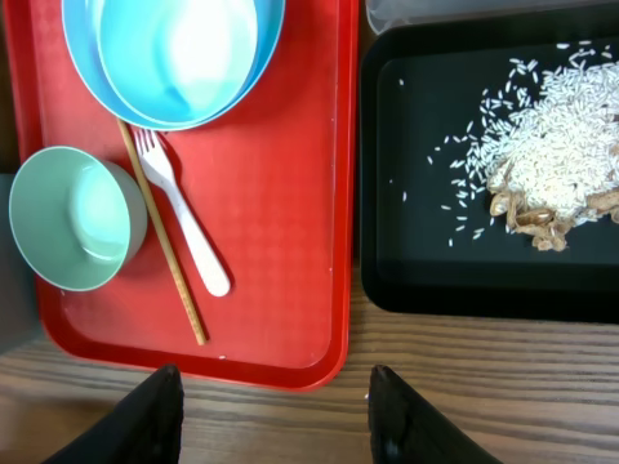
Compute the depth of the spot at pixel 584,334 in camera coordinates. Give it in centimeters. Roughly 31.5 cm.
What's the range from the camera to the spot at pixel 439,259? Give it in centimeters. About 32.2 cm.
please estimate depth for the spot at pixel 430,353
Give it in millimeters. The camera is 338 mm from the spot at pixel 430,353.
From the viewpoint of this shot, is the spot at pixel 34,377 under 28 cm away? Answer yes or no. No.
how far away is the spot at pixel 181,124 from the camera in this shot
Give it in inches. Estimated at 11.7 in.
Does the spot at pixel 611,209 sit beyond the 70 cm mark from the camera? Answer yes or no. No.
